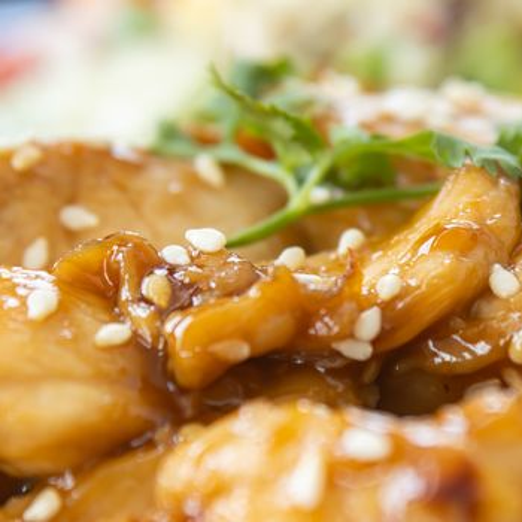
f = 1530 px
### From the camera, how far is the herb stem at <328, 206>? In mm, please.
134

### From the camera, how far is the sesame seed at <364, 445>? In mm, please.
95

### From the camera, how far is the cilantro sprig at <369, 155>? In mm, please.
138

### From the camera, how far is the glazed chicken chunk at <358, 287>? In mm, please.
112

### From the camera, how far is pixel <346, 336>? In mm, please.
110

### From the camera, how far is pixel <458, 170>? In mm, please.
124

